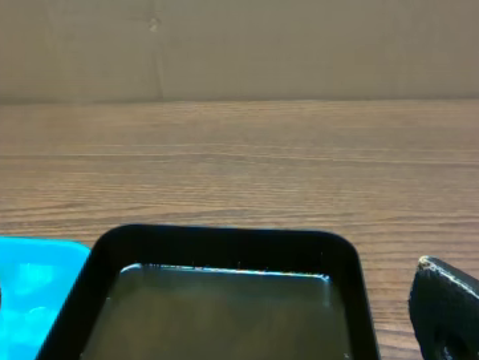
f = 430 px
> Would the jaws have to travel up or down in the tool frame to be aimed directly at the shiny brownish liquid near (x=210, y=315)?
For pointing at the shiny brownish liquid near (x=210, y=315), the required vertical shift in the end effector's frame is down.
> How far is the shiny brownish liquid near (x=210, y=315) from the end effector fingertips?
The fingertips are 0.23 meters from the shiny brownish liquid near (x=210, y=315).
